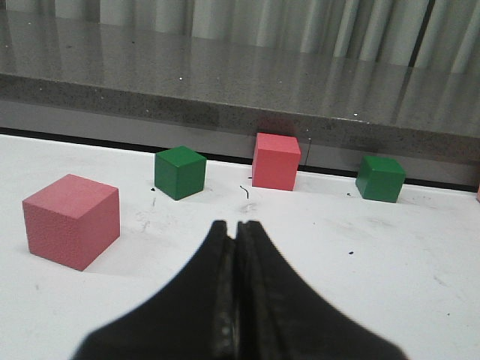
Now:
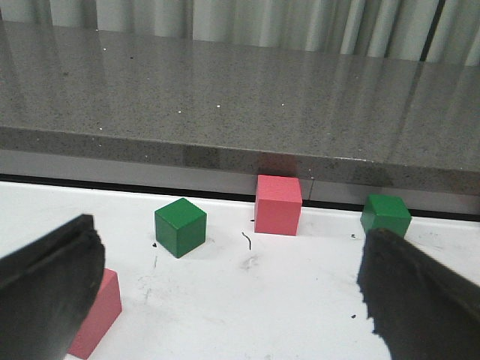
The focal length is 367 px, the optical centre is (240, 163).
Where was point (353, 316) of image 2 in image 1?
[351, 253]
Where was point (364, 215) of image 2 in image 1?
[358, 179]
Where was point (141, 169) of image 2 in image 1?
[141, 126]
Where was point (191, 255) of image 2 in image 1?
[190, 199]
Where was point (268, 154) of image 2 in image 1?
[267, 112]
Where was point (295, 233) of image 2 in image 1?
[292, 189]
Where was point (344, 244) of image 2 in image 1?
[340, 200]
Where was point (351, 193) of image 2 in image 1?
[346, 160]
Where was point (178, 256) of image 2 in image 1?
[176, 199]
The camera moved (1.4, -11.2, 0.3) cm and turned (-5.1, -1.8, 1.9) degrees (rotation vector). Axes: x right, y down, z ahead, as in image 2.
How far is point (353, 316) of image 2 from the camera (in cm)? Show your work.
Same point in image 1: (351, 253)
Lens distortion: small
Without the rotation = (351, 253) rotated by (5.1, 1.8, -1.9) degrees = (364, 216)
Disparity in y = 216 - 316 = -100 px
Pixels from centre = 216 - 163 = 53 px
Depth = (focal length × move down - pixels from centre × move ahead) / disparity = (367 × (-11.2) - 53 × 0.3) / (-100) = (-4110.4 - 15.9) / (-100) = -4126.3 / (-100) = 41.3 cm
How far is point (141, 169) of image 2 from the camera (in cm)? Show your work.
Same point in image 1: (141, 126)
Lens distortion: small
Without the rotation = (141, 126) rotated by (5.1, 1.8, -1.9) degrees = (150, 96)
Disparity in y = 96 - 169 = -73 px
Pixels from centre = 96 - 163 = -67 px
Depth = (focal length × move down - pixels from centre × move ahead) / disparity = (367 × (-11.2) - (-67) × 0.3) / (-73) = (-4110.4 - (-20.1)) / (-73) = -4090.3 / (-73) = 56.0 cm
